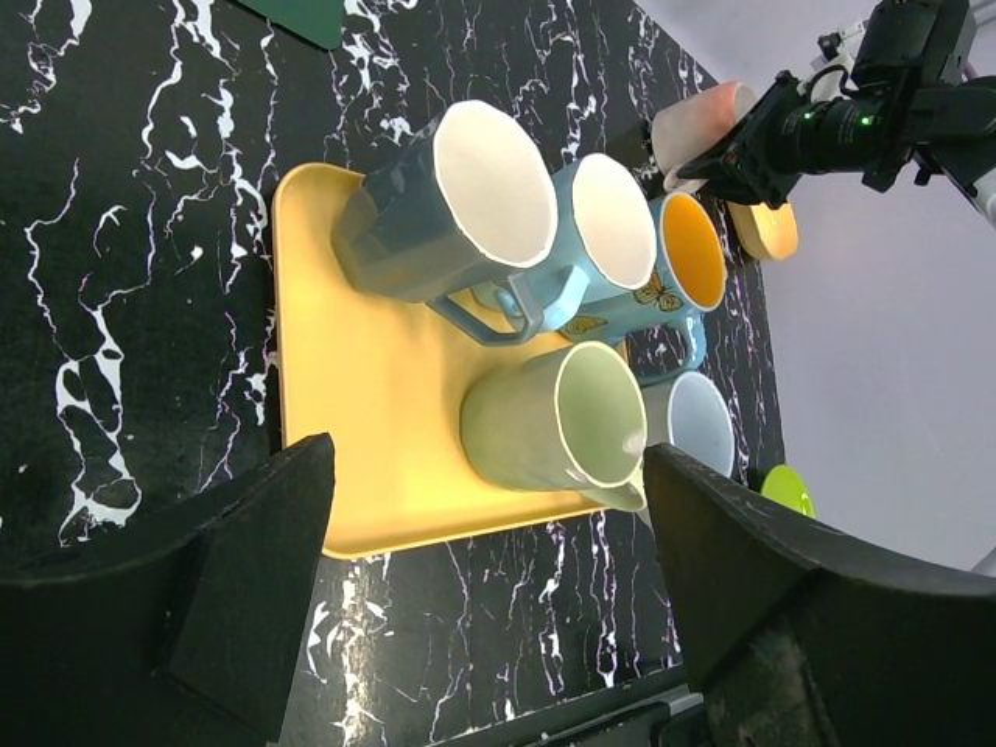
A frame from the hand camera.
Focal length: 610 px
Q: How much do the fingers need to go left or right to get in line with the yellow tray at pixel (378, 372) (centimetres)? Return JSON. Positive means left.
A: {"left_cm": 7.1}
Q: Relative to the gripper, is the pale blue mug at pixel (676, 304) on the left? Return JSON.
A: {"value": false}
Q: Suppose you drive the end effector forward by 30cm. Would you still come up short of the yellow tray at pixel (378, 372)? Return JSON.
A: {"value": false}
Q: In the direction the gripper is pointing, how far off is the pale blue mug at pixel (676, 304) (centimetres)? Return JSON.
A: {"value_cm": 22.0}
